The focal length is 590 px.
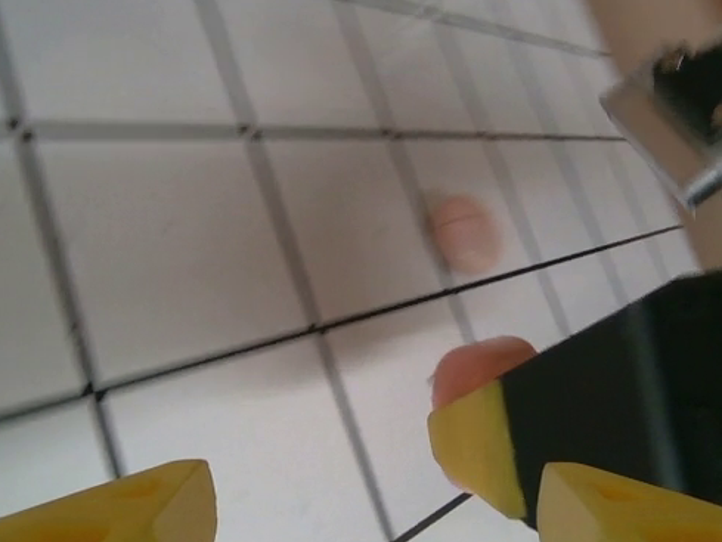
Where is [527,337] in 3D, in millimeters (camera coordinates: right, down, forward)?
(105, 42, 366)

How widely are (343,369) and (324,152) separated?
0.12 meters

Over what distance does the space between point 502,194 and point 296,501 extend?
0.844 ft

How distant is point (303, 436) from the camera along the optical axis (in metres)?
0.24

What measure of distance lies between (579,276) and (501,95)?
0.15 meters

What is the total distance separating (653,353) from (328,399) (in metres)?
0.16

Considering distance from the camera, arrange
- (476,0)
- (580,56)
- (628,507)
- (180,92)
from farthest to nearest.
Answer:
(580,56), (476,0), (180,92), (628,507)

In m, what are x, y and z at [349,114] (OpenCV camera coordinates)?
(-0.007, -0.089, 0.332)

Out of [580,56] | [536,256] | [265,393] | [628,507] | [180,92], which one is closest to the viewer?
[628,507]

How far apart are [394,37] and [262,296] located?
0.725 ft

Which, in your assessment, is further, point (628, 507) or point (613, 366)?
point (613, 366)

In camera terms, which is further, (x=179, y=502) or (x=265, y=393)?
(x=265, y=393)

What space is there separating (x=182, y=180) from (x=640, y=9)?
630mm

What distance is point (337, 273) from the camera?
28.6cm

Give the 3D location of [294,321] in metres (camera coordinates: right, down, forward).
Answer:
(-0.029, 0.022, 0.261)

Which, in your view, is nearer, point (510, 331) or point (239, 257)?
point (239, 257)

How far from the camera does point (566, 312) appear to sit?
0.41m

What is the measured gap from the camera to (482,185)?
1.286 feet

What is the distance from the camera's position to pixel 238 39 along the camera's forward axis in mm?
298

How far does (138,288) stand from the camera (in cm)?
22.1

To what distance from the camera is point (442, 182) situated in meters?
0.36

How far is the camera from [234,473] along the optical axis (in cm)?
22.0

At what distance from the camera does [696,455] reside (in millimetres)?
116
